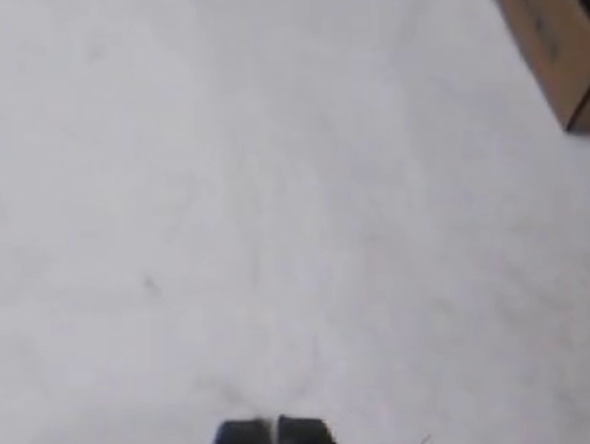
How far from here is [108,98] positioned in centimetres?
46.2

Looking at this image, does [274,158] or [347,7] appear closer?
[274,158]

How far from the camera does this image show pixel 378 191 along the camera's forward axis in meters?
0.451

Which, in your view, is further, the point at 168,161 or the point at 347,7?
the point at 347,7

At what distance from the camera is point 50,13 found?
501mm

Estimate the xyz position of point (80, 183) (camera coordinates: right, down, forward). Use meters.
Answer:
(-0.103, -0.019, 0.417)

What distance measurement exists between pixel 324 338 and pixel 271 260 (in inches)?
1.88

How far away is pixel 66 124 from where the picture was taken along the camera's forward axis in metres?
0.442

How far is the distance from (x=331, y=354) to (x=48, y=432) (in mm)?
121

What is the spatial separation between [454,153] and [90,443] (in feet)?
0.842

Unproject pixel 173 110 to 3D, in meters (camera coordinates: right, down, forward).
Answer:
(-0.065, -0.060, 0.465)

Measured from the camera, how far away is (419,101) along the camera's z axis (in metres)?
0.508

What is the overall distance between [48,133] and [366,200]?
164 mm

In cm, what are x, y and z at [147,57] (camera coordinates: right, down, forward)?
(-8.3, -9.2, 49.0)

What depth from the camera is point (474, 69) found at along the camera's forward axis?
0.539 meters

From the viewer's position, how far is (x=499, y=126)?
0.505 m

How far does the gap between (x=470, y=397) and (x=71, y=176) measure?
21.2 centimetres

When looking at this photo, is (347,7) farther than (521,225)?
Yes

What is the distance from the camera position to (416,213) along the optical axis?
1.460ft

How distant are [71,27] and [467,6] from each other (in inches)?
10.17

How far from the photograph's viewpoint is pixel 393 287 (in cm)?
40.8
